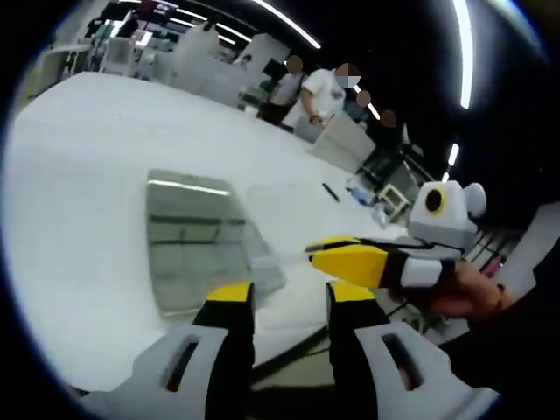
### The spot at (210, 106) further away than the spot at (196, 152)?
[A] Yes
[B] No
[A] Yes

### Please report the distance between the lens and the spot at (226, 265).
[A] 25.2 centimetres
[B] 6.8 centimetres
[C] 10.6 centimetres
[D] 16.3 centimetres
[A] 25.2 centimetres

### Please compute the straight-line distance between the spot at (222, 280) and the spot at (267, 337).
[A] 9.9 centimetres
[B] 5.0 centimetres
[A] 9.9 centimetres

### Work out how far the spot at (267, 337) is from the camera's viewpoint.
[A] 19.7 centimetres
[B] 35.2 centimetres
[A] 19.7 centimetres

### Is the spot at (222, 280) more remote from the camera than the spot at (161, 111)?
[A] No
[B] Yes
[A] No

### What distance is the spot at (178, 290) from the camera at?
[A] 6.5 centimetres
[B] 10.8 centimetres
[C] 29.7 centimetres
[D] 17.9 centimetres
[D] 17.9 centimetres

